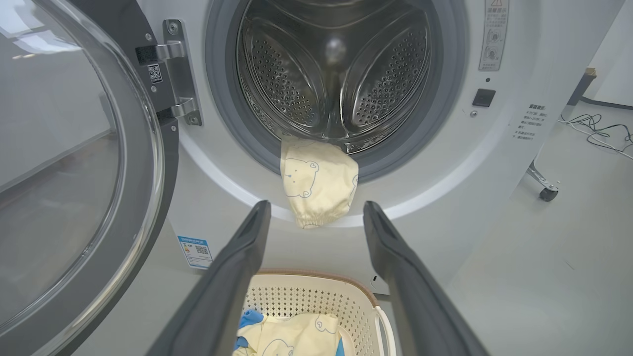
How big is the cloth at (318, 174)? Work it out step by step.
Physical span ≈ 13.7 cm
Endpoints: (316, 226), (320, 142)
Span in pixels = sqrt((320 - 316)^2 + (226 - 142)^2) = 84 px
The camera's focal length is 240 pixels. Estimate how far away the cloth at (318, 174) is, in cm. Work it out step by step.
Distance from the camera = focal length * physical span / span in pixels = 240 * 13.7 / 84 = 39.1 cm
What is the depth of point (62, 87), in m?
0.183
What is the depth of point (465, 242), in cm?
41.9
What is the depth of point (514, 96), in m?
0.285
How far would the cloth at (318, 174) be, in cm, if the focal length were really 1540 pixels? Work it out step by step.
Distance from the camera = focal length * physical span / span in pixels = 1540 * 13.7 / 84 = 251.2 cm
